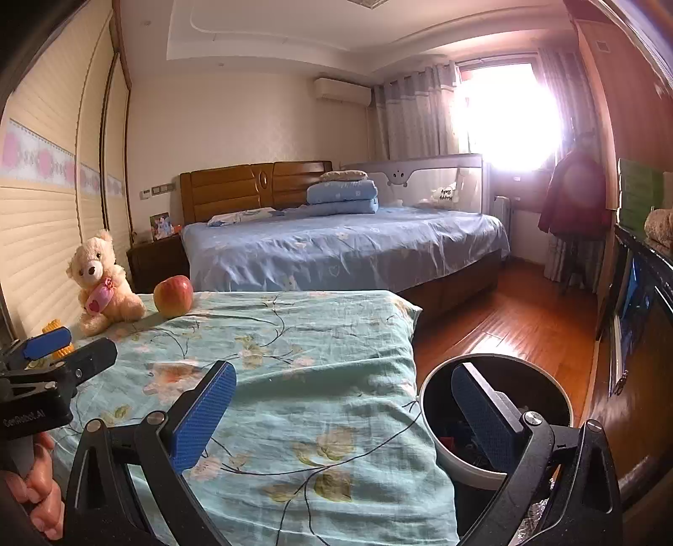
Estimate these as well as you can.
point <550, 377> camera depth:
24.8 cm
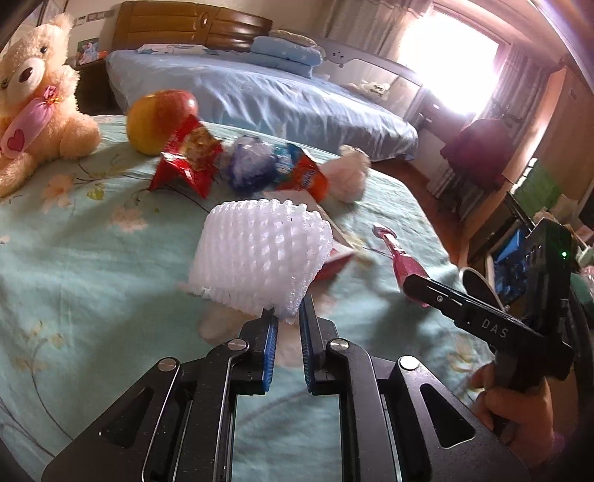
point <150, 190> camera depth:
19.1 cm
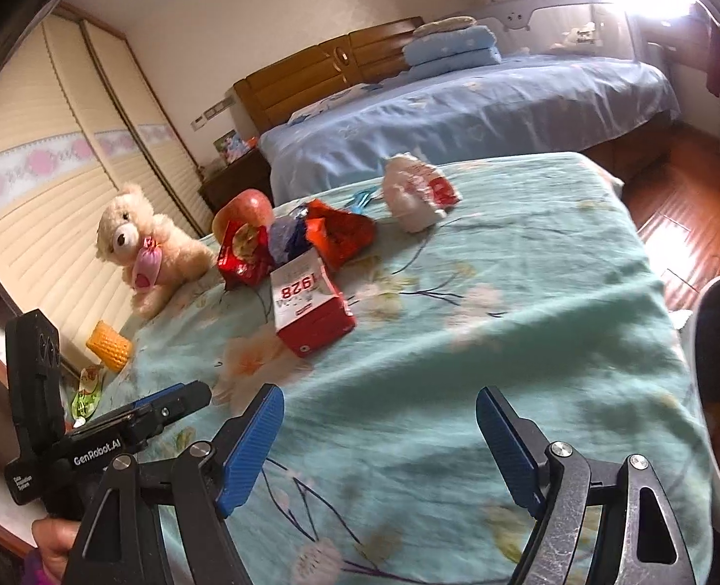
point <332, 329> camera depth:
20.4 cm
